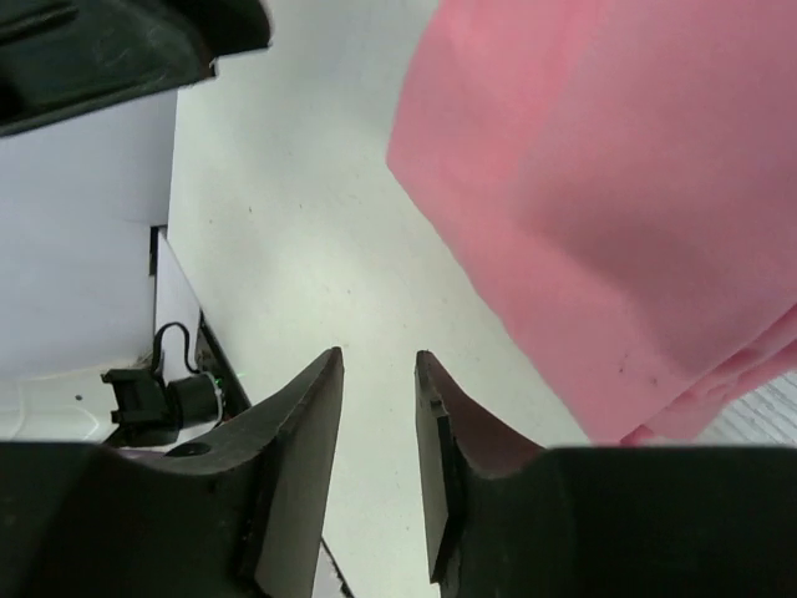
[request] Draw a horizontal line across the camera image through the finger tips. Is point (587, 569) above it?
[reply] No.
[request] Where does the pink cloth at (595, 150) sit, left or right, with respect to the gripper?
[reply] Right.
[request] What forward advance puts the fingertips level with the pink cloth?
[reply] 9 cm.
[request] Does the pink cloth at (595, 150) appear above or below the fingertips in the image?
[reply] Above.
